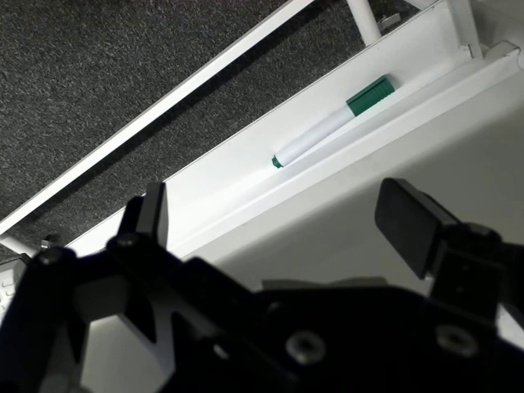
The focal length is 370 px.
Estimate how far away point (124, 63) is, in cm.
100.0
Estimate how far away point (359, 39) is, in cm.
99.7
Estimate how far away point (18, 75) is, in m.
1.004
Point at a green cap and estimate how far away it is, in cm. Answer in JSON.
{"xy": [370, 96], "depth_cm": 36.2}
